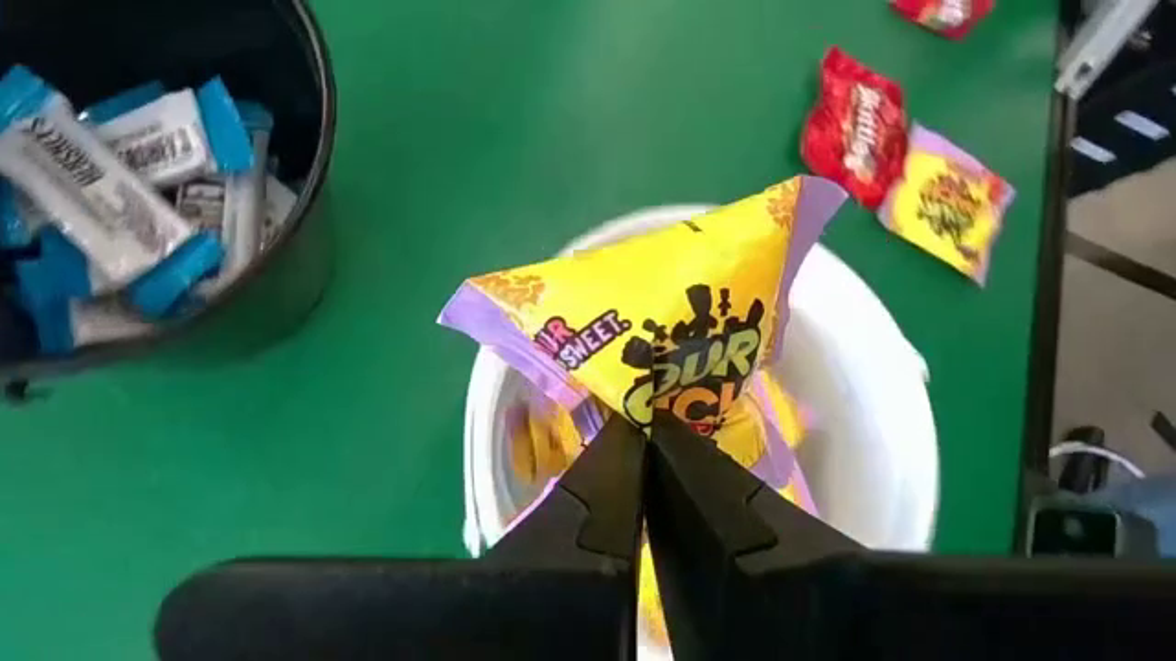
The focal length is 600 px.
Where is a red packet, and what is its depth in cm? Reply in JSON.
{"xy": [855, 127], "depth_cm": 34.7}
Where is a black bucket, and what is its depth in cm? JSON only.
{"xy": [100, 46], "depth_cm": 21.0}
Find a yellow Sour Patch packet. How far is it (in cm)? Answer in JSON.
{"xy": [945, 204], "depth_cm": 35.3}
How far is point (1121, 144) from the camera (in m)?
0.548
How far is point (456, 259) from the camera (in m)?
0.285
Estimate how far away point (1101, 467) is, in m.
1.241
